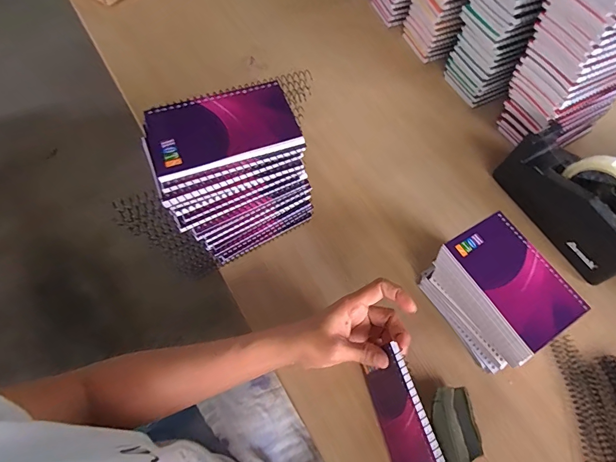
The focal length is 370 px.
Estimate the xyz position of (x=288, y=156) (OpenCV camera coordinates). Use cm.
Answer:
(-1.7, -7.0, 34.7)

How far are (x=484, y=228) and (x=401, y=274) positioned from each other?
12.8 centimetres

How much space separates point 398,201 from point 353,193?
0.218ft

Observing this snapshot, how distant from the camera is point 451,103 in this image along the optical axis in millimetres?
601

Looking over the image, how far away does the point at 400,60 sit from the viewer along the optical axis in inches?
25.85

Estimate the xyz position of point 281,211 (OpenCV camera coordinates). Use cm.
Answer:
(-3.0, -2.3, 44.4)

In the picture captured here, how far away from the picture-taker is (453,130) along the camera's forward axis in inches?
22.51

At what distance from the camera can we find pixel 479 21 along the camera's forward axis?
518 mm

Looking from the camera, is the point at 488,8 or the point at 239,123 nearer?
the point at 239,123

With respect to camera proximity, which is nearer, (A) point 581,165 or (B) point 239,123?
(B) point 239,123

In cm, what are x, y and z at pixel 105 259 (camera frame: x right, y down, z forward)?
(-91.5, 13.0, 179.4)

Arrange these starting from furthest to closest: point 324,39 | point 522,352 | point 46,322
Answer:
point 46,322
point 324,39
point 522,352

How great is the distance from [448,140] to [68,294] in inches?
70.12

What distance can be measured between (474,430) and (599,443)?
142 millimetres

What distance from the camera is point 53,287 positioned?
5.736ft

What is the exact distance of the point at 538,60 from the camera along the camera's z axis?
454 mm

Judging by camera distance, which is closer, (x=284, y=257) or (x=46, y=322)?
(x=284, y=257)

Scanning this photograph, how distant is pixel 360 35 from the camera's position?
713 mm

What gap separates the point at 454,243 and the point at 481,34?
14.15 inches

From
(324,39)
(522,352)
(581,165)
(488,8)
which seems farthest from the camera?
(324,39)

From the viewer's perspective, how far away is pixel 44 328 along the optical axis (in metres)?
1.682

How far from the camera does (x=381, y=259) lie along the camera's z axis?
1.557 feet

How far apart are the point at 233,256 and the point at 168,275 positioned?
1.352 m
